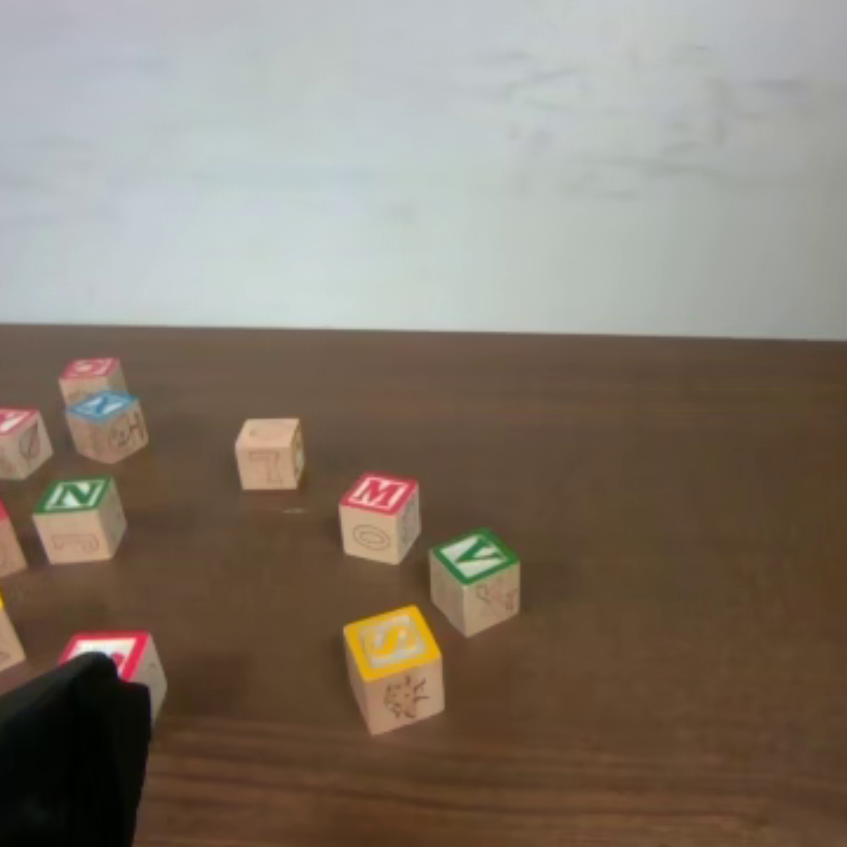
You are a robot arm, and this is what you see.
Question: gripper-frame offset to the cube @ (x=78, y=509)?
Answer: 0.205 m to the left; 0.120 m down; 0.243 m forward

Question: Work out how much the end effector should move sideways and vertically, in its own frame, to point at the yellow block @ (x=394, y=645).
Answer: 0.041 m to the left; 0.129 m down

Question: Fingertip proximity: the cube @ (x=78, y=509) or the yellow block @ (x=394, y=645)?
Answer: yellow block

